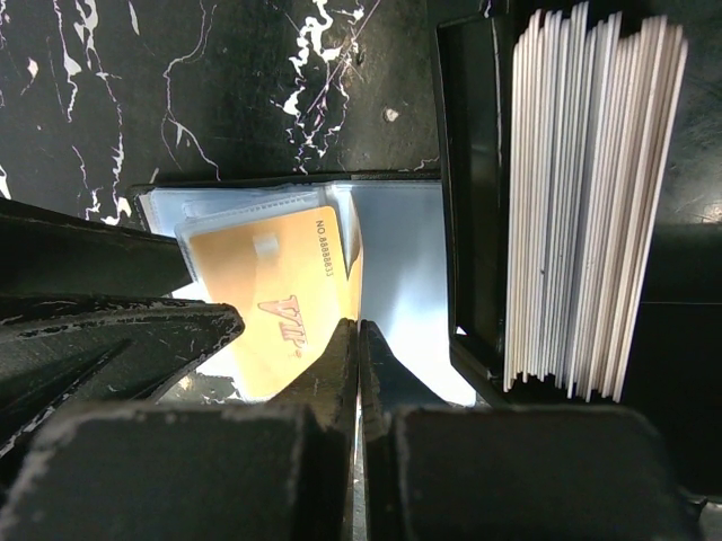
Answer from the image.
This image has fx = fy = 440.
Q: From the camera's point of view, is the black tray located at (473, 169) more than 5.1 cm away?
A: Yes.
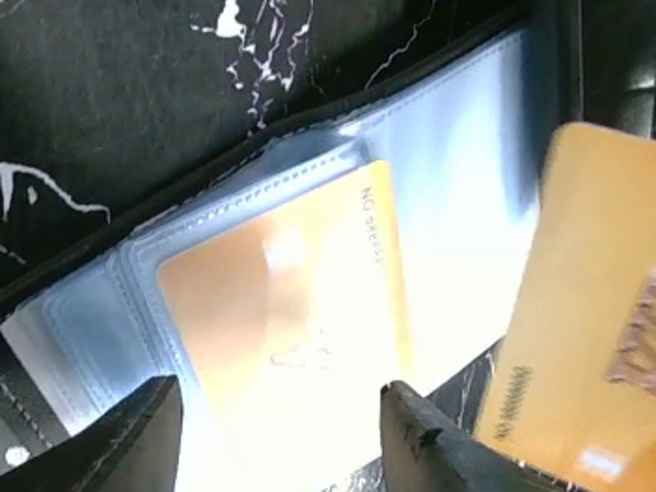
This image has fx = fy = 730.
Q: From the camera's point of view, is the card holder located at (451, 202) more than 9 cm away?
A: Yes.
